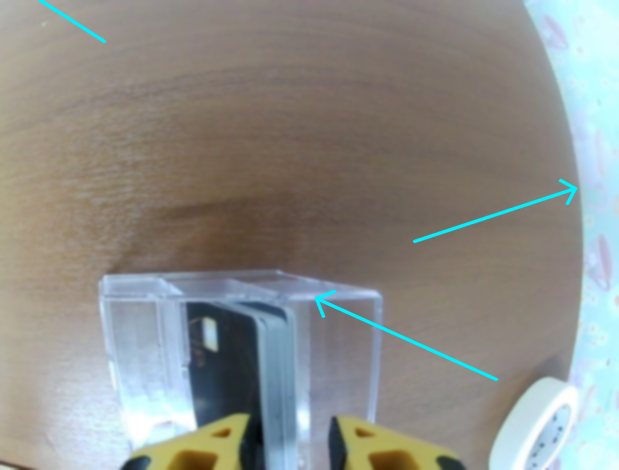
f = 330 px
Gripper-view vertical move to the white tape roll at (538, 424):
down
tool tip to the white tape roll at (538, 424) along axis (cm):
4
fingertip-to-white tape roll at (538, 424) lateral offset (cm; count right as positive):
+20
